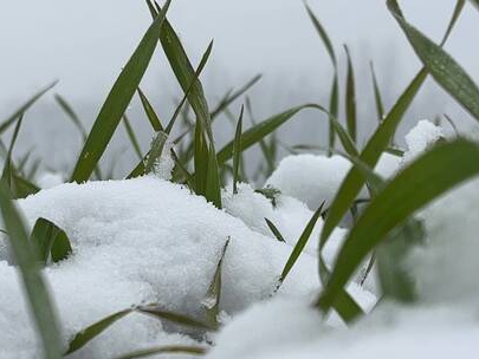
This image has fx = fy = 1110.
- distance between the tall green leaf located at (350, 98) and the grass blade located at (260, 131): 0.22 m.
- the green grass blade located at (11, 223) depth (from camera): 0.35 m.
